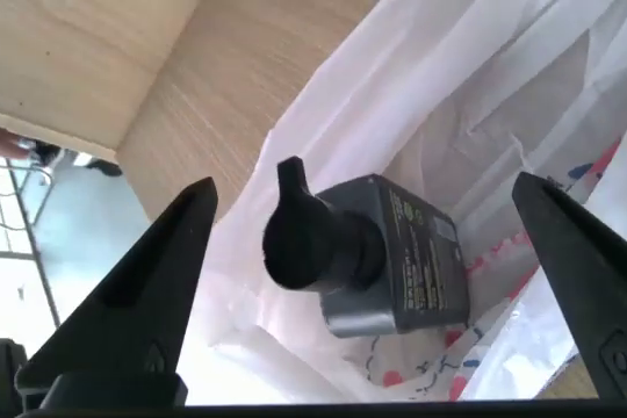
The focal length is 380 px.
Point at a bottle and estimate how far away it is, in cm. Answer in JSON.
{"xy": [362, 247], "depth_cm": 13.5}
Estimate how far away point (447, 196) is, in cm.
23.5
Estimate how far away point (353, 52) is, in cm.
24.0
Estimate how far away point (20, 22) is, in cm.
37.8
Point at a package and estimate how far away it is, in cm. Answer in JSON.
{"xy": [470, 92], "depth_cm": 23.5}
